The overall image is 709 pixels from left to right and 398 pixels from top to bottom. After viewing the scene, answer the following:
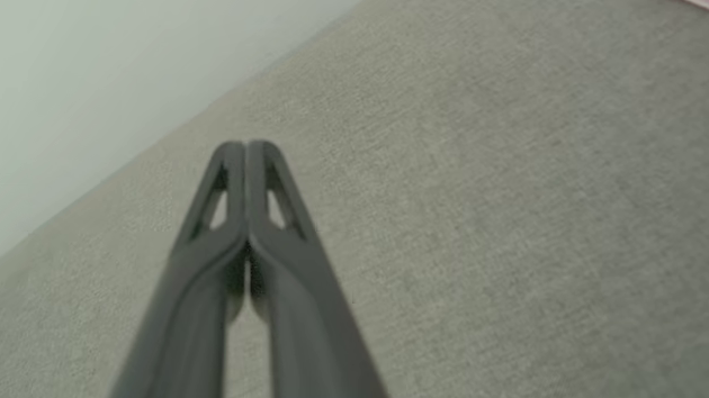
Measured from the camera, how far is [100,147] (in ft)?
2.292

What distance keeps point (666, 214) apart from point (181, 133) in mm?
372

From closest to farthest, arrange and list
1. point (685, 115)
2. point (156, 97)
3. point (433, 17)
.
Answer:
1. point (685, 115)
2. point (433, 17)
3. point (156, 97)

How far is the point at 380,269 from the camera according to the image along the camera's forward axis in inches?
9.69

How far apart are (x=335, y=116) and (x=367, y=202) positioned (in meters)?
0.081

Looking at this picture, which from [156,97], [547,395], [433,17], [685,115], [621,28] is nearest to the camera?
[547,395]

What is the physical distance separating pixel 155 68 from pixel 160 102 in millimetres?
50

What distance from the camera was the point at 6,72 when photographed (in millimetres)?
607

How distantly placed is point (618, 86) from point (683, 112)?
0.029 metres

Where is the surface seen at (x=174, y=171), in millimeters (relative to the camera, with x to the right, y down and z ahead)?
(-140, -21, 414)

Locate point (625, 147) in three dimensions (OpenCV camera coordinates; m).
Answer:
(0.099, -0.020, 0.225)

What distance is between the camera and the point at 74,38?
1.952 feet

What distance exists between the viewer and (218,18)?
0.610 m

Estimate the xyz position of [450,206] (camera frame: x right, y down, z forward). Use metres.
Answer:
(0.039, 0.002, 0.247)

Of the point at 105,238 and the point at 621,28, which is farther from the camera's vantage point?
the point at 105,238

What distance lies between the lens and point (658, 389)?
178 mm

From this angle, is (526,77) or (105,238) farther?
(105,238)

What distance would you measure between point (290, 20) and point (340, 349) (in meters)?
0.611

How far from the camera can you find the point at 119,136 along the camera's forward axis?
0.691 metres

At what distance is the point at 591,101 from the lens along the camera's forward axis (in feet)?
0.802

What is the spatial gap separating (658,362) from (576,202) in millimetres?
61

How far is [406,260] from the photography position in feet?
0.794

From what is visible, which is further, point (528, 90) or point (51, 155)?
point (51, 155)
